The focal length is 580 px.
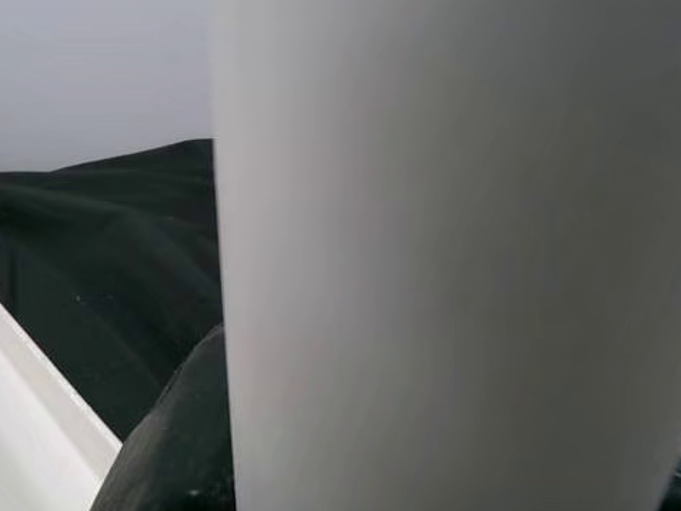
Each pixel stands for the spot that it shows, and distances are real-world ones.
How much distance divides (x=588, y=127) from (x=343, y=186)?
0.019 meters

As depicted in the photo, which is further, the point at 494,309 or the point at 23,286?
the point at 23,286

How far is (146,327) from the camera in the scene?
26.8 cm

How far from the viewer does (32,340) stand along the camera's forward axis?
26.2 cm

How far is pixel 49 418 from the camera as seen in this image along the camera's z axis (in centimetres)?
21.5

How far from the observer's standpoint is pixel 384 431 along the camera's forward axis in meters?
0.054

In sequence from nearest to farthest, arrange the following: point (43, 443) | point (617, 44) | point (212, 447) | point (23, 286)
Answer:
1. point (617, 44)
2. point (212, 447)
3. point (43, 443)
4. point (23, 286)

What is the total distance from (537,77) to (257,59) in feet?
0.074

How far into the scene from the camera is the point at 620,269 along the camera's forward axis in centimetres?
4.7

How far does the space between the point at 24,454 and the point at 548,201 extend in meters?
0.213

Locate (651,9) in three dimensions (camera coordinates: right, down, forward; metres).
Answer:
(0.021, -0.017, 0.040)

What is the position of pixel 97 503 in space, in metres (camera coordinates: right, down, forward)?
(-0.027, 0.027, 0.063)

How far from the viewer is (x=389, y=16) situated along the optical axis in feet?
0.137

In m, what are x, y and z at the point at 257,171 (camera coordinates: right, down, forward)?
(-0.007, -0.008, 0.052)

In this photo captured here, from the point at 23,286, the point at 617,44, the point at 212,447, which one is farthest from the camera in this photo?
the point at 23,286

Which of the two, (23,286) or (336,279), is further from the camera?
(23,286)

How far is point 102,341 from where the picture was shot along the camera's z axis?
260 mm

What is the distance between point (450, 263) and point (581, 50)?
0.018 m

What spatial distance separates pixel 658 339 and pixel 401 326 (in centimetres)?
2.3

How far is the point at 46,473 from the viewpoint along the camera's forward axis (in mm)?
192

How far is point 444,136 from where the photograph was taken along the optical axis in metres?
0.044

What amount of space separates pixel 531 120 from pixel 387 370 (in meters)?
0.024

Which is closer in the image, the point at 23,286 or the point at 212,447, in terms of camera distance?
the point at 212,447
